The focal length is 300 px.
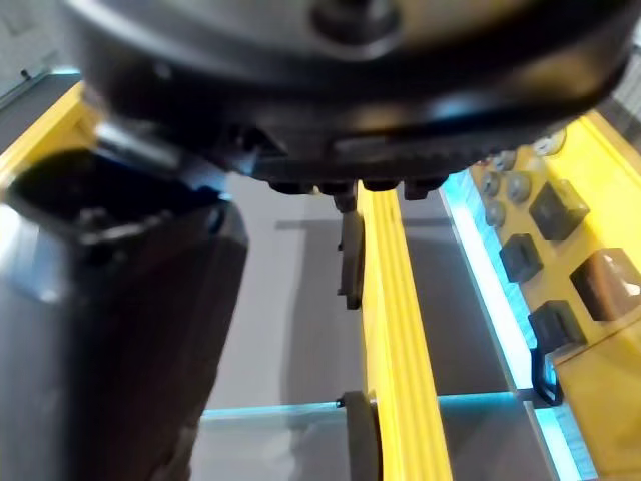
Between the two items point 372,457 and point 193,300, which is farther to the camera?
point 372,457

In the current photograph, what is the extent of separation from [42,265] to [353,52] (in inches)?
2.33

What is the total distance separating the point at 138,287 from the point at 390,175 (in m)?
0.06

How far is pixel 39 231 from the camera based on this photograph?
0.158 feet

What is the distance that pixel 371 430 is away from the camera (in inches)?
15.41

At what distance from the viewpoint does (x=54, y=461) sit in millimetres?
54

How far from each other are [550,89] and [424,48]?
22 mm

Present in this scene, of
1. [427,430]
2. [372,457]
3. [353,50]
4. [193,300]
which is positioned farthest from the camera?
[372,457]

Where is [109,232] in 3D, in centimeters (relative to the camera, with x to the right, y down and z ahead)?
(-3.6, -0.2, 5.0)

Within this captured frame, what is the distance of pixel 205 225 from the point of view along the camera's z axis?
0.218ft

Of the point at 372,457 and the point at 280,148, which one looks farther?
the point at 372,457

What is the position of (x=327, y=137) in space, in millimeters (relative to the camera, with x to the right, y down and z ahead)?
(0, -20, 56)

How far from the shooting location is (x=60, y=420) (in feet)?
0.17

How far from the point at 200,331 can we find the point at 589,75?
8.7cm

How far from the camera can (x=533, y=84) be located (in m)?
0.05

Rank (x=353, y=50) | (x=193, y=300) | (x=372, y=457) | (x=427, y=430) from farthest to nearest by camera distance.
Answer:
1. (x=372, y=457)
2. (x=427, y=430)
3. (x=193, y=300)
4. (x=353, y=50)

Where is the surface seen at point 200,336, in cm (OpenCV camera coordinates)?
(-2.9, 2.0, 7.0)

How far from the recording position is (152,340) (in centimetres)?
5.9

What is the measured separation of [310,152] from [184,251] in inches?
1.29

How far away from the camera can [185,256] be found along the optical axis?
6.3 centimetres

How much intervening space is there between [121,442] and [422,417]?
11.94 inches

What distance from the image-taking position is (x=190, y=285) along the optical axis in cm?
6.5

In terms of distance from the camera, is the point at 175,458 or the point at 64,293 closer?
the point at 64,293
